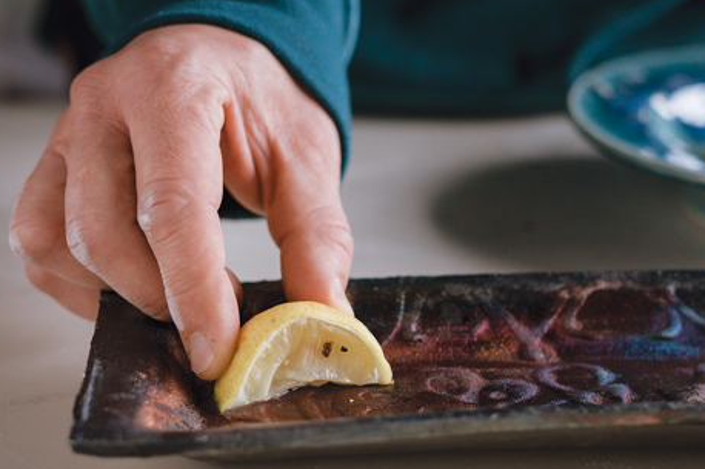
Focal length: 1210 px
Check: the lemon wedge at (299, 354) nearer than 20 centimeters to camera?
No.

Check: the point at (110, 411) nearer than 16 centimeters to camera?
No.

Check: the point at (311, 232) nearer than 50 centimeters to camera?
Yes.

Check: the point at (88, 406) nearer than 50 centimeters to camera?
Yes.

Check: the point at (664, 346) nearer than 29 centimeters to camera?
No.

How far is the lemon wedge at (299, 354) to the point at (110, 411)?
6.8 centimeters.

